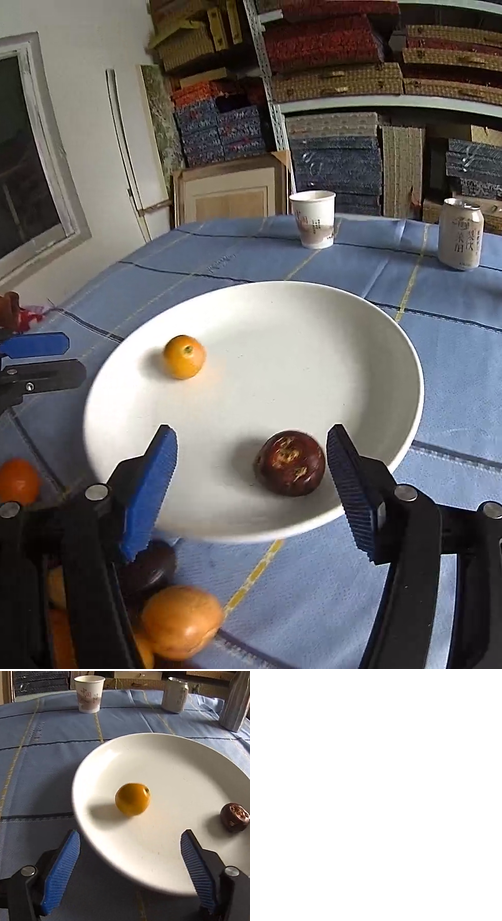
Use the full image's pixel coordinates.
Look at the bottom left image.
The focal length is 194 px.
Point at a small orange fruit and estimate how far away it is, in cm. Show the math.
Position in the image: (132, 803)
Endpoints: (115, 803), (150, 795)
Span in the image = sqrt((150 - 115)^2 + (803 - 795)^2) = 36 px
Real span ≈ 3.9 cm
Depth = focal length * real span / span in the image = 194 * 3.9 / 36 = 21.0 cm
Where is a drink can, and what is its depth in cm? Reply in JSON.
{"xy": [175, 694], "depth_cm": 45.4}
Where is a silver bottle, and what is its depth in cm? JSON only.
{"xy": [239, 694], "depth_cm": 40.4}
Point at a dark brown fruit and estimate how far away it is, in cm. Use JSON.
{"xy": [235, 817], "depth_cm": 20.9}
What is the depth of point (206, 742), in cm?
39.7
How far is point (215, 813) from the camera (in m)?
0.241
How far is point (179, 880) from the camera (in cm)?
15.8
